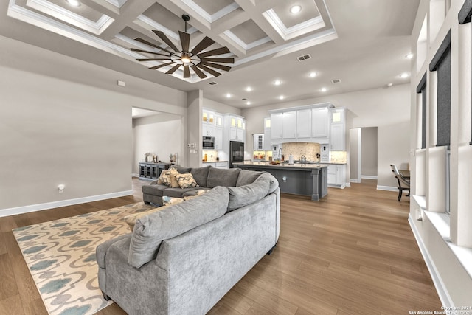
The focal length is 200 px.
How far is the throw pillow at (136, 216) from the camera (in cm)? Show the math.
Edges: (131, 230), (167, 206)
Actual span ≈ 33.4 cm
Span in pixels = √((167 − 131)² + (230 − 206)²) = 43 px
Distance = focal length × actual span / span in pixels = 200 × 33.4 / 43 = 155.3 cm
